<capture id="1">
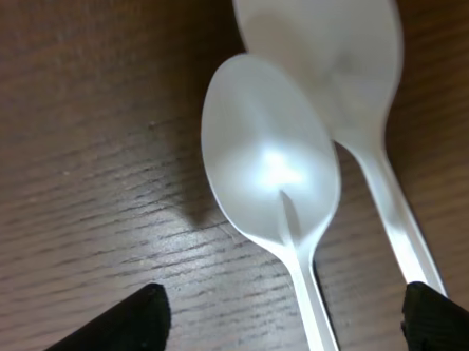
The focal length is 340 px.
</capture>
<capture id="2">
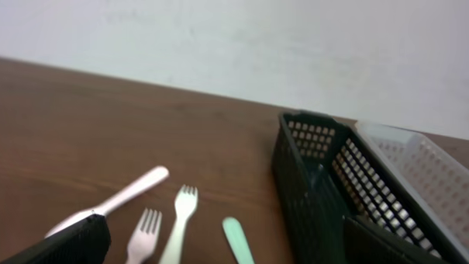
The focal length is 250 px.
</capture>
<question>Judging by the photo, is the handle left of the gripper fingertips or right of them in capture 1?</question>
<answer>right</answer>
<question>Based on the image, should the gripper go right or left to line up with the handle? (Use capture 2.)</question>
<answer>left</answer>
